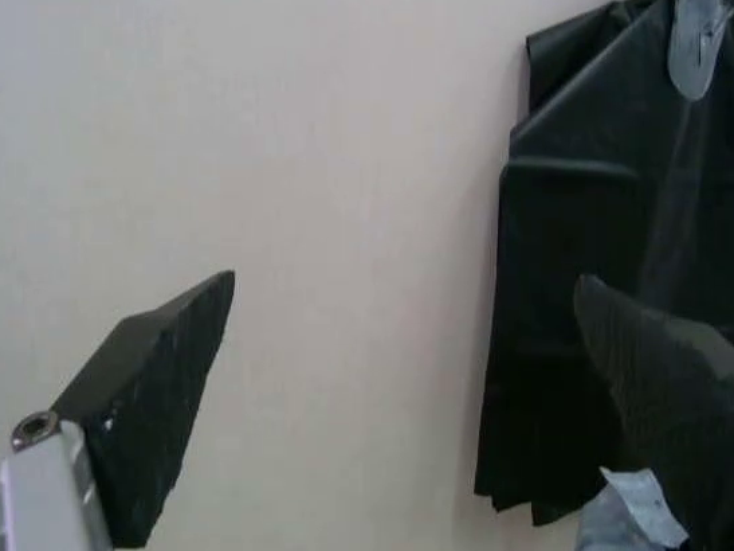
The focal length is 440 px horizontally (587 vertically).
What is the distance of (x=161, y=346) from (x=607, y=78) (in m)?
0.375

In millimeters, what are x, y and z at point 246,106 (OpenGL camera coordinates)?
(-94, 99, -342)

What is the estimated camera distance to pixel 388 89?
35.9 centimetres

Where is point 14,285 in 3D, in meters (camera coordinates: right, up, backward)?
(-0.273, -0.006, -0.334)

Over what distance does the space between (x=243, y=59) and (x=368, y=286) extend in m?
0.170

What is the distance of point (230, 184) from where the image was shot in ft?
1.148

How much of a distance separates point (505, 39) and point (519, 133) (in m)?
0.063

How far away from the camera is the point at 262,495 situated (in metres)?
0.402

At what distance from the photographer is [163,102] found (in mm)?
331

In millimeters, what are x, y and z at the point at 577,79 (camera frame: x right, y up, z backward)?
(170, 118, -352)

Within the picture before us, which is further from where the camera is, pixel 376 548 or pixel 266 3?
pixel 376 548

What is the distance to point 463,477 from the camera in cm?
43.8

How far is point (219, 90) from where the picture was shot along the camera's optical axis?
0.336 meters

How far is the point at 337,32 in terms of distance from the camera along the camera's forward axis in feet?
1.130

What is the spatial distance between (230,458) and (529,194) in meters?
0.314

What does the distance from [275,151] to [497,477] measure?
0.296m

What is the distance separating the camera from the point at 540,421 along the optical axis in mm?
395

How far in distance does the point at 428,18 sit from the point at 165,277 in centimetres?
26.5

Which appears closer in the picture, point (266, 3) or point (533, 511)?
point (266, 3)

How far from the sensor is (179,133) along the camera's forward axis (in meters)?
0.337
